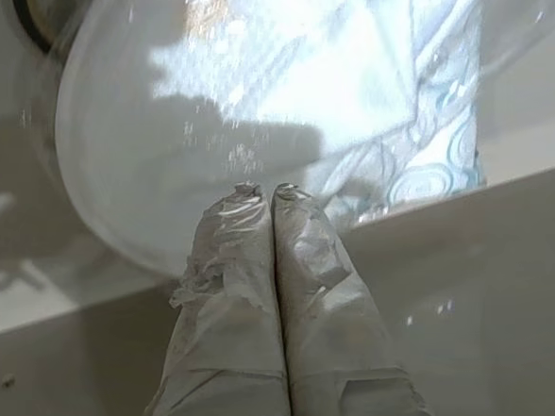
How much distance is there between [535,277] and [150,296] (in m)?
0.185

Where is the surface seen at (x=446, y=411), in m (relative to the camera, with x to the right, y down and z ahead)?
(0.064, 0.077, 0.233)

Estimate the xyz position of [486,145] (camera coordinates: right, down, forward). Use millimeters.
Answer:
(104, -31, 320)

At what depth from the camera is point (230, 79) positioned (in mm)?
198

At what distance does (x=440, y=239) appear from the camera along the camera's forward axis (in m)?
0.310

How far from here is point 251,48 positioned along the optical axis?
0.636 feet

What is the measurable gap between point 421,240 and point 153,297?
0.462ft

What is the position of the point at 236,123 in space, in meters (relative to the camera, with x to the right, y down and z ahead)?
(-0.014, -0.028, 0.204)

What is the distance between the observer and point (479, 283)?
11.13 inches

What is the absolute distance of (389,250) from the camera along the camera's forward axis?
12.26 inches

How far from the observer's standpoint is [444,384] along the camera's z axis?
0.243 meters

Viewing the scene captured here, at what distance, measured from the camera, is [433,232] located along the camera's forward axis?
0.315m

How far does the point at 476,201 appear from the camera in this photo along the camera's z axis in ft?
1.073

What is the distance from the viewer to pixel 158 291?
1.043 ft
